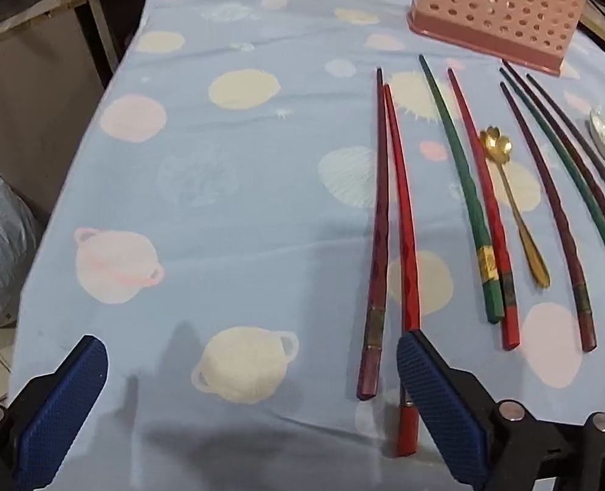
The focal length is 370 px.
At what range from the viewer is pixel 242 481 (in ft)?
0.405

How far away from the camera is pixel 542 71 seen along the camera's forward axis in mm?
313

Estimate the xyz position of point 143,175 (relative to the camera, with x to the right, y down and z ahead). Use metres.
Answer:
(-0.092, -0.040, 0.201)

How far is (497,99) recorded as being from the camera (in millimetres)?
268

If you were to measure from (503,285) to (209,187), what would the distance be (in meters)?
0.165

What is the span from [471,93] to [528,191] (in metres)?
0.105

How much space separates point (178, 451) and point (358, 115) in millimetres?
221

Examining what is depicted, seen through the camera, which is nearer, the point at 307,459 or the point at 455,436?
the point at 455,436

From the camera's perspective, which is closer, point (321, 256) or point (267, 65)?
point (321, 256)

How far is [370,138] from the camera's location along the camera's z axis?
8.95 inches

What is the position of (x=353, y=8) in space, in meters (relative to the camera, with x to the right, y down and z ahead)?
(0.064, -0.256, 0.347)

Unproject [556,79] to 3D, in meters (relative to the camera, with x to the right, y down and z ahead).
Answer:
(0.285, -0.172, 0.310)

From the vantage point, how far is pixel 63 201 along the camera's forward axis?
17.9 centimetres

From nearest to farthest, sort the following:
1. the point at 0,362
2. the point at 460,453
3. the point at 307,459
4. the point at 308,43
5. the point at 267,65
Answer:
the point at 460,453, the point at 307,459, the point at 267,65, the point at 308,43, the point at 0,362

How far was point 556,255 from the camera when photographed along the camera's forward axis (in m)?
0.188

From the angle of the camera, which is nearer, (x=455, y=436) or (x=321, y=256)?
(x=455, y=436)

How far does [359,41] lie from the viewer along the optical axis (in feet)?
0.985

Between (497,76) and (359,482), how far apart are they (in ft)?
1.113

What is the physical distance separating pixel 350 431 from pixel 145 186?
0.165 m

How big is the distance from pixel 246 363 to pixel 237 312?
24 millimetres

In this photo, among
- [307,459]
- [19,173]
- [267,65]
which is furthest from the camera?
[19,173]

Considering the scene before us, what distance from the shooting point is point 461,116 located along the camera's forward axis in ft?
0.821

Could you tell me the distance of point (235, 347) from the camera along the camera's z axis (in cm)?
15.3
